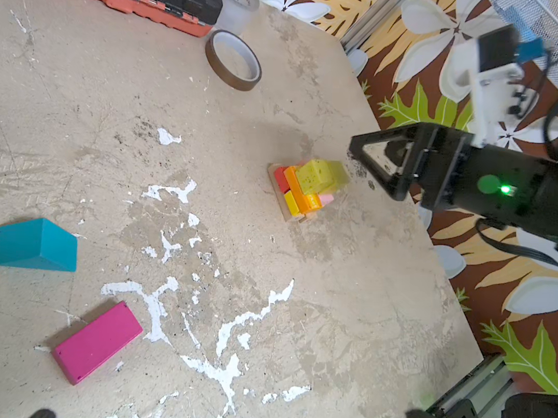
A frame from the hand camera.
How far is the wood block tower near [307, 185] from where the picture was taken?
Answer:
I'd estimate 423 millimeters.
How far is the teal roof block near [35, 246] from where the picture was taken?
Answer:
I'd estimate 252 millimeters.
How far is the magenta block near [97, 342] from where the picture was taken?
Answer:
I'd estimate 261 millimeters.
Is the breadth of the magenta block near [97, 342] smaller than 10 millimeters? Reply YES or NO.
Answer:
NO
